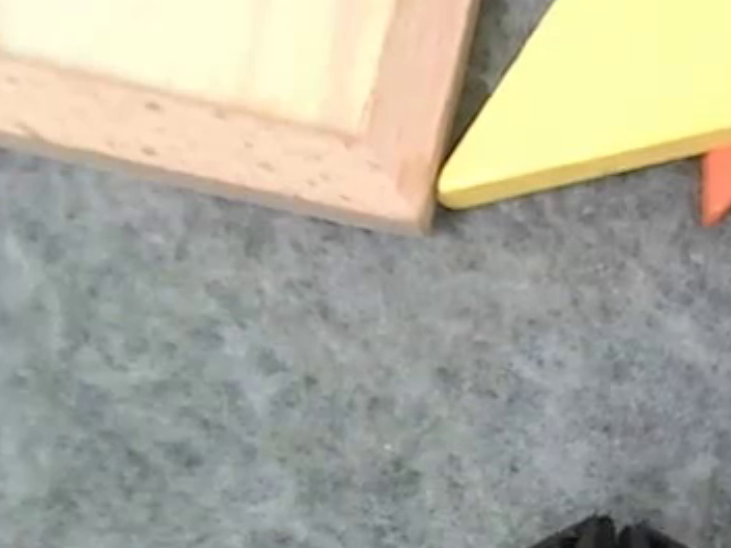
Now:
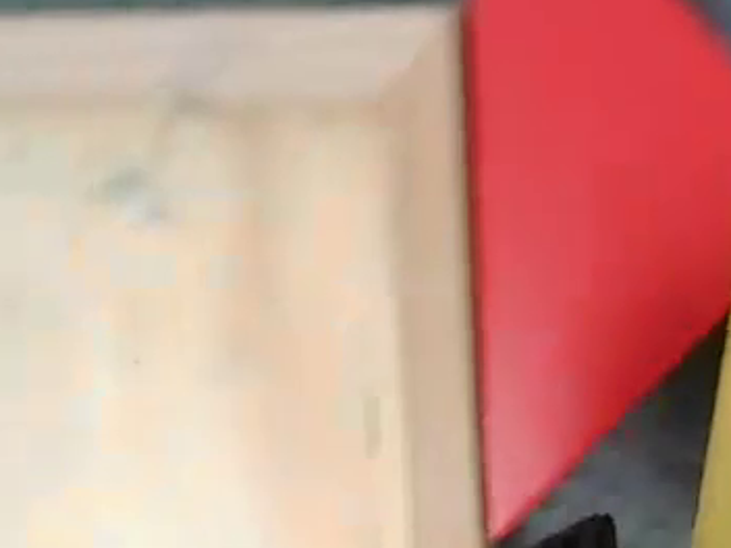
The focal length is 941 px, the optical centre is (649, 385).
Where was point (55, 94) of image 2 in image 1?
out of view
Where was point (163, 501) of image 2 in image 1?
out of view
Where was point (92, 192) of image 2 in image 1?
out of view
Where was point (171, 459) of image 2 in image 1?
out of view
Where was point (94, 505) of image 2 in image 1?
out of view
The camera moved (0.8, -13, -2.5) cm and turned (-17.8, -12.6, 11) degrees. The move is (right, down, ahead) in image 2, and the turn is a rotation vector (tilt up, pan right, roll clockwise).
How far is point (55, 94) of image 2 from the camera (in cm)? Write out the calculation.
Match in image 1: out of view, so can't triangulate
Depth ≈ 13.2 cm
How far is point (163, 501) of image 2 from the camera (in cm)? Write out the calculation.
Match in image 1: out of view, so can't triangulate
Depth ≈ 14.6 cm
